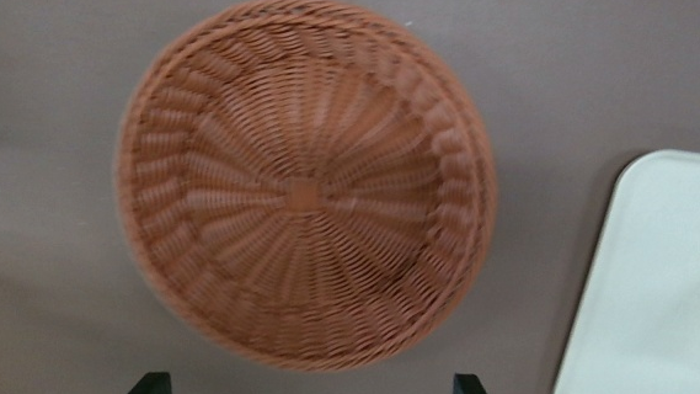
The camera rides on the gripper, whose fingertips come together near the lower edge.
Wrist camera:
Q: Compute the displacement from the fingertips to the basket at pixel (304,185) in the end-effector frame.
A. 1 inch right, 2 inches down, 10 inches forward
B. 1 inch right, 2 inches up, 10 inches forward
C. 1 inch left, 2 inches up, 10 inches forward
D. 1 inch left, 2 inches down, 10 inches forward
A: C
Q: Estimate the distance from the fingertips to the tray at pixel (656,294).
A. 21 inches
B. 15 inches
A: B
